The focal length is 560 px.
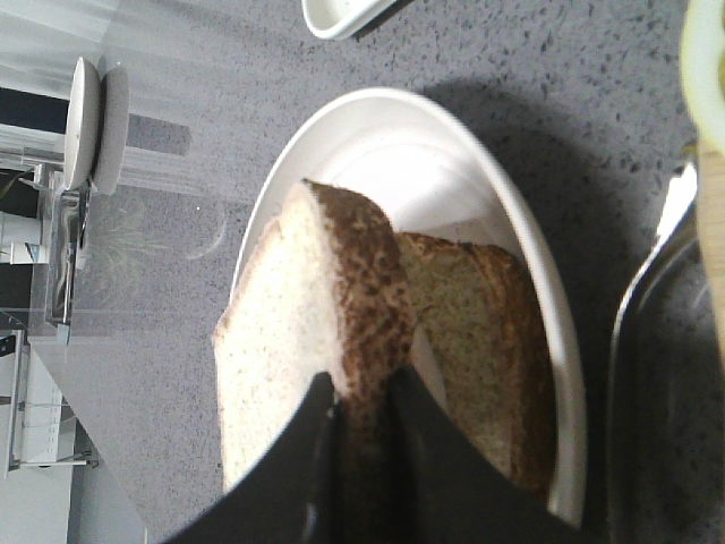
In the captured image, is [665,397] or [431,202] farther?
[431,202]

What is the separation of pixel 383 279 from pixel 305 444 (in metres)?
0.034

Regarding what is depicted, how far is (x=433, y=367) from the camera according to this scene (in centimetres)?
14.6

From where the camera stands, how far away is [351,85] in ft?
0.753

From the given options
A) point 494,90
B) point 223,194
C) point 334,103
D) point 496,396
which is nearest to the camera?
point 496,396

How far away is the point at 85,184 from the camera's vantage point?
0.966 metres

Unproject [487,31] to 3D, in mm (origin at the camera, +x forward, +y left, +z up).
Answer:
(167, -38, 68)

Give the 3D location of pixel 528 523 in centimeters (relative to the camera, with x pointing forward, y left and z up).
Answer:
(6.2, -1.9, -2.9)

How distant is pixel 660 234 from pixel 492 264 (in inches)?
1.47

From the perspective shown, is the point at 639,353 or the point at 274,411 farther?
the point at 274,411

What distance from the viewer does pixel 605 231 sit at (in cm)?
12.7

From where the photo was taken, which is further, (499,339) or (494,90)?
(494,90)

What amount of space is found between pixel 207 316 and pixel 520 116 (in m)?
0.269

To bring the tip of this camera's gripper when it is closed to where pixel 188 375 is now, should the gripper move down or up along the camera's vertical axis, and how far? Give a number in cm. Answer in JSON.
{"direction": "down", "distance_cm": 5.1}

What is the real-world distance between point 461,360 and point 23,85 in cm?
128.1

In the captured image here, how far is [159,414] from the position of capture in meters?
0.459

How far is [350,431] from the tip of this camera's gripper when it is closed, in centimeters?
2.2

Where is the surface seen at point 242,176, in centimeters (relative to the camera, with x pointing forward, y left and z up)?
(32.9, 6.8, 4.9)

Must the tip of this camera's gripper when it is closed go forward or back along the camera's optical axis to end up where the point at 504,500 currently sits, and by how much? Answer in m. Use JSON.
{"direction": "back", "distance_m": 0.049}

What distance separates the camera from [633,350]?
115 millimetres

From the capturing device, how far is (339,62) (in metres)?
0.240

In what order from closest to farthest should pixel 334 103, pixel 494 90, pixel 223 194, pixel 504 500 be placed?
pixel 504 500 → pixel 494 90 → pixel 334 103 → pixel 223 194

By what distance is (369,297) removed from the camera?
101 millimetres

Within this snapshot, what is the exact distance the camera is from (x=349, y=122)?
0.191 metres

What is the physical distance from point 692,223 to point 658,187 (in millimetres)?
14

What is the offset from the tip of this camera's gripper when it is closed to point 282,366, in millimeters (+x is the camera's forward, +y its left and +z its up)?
(19, 22, 6)
